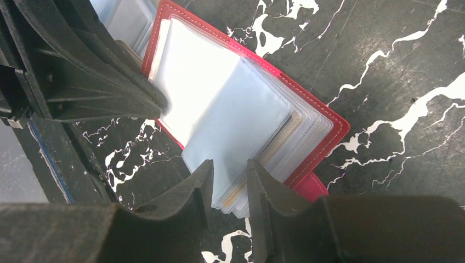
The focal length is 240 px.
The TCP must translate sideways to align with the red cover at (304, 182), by 2 in to the right.
